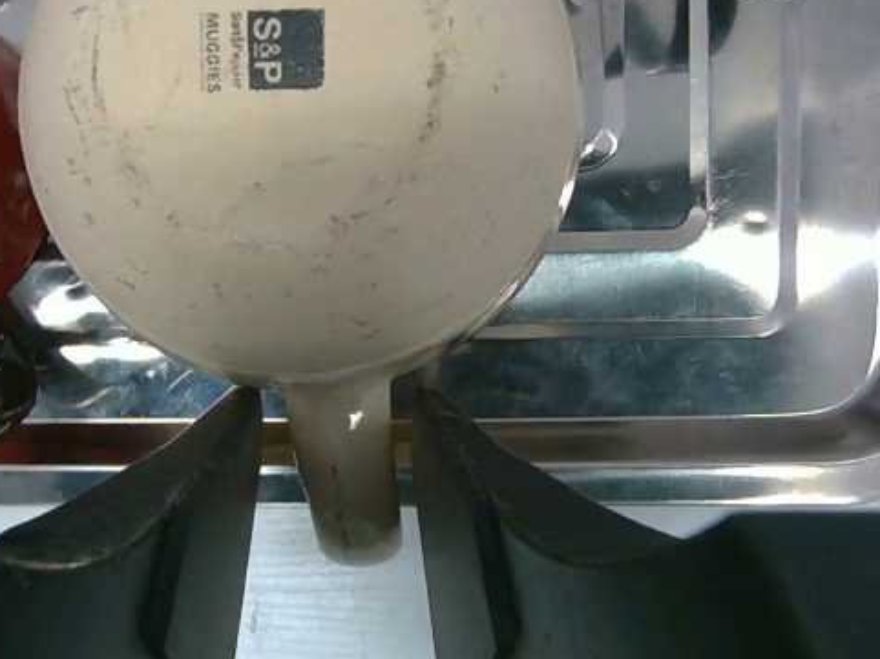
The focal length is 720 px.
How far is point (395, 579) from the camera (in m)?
0.19
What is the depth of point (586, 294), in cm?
18.5
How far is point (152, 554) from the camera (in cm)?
6.6
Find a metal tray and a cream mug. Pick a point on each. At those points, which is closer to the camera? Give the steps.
Metal tray: pixel (829, 349), depth ≈ 18.3 cm
Cream mug: pixel (300, 112), depth ≈ 11.2 cm
Depths: 11.2 < 18.3
Answer: cream mug
